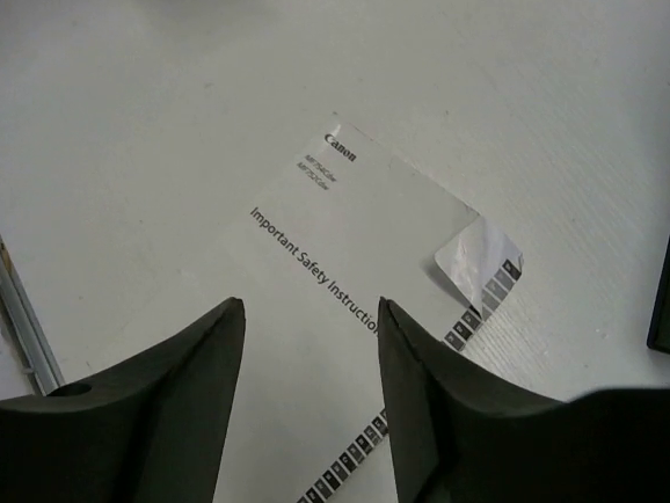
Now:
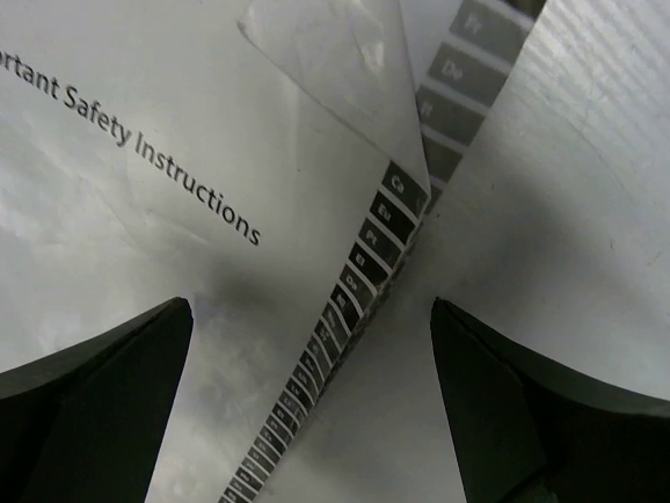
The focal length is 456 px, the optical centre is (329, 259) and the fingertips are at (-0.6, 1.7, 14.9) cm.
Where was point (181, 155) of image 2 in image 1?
[353, 295]
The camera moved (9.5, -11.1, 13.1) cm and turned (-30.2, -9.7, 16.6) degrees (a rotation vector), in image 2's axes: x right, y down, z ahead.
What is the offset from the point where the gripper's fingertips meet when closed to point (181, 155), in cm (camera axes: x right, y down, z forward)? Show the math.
Match in image 1: (353, 295)
Lens distortion: small
Corrected for the turn = (353, 295) rotated by (30.2, 9.7, -16.6) degrees = (412, 18)
Disparity in x = 412 - 181 = 231 px
Pixels from centre = 412 - 329 = 83 px
Depth = (focal length * move right - pixels from centre * move ahead) / disparity = (456 * 9.5 - 83 * 13.1) / 231 = (4332 - 1087.3) / 231 = 3244.7 / 231 = 14.0 cm
Right of the camera = (x - centre x) * depth / focal length = (181 - 329) * 14.0 / 456 = -4.5 cm
Down from the camera = (y - centre y) * depth / focal length = (155 - 259) * 14.0 / 456 = -3.2 cm
From the fingertips = (right, down, depth) - fingertips = (-4.5, -3.2, 14.0) - (-0.6, 1.7, 14.9) = (-3.9, -4.9, -0.9) cm
Would the fingertips close on that exact spot? no
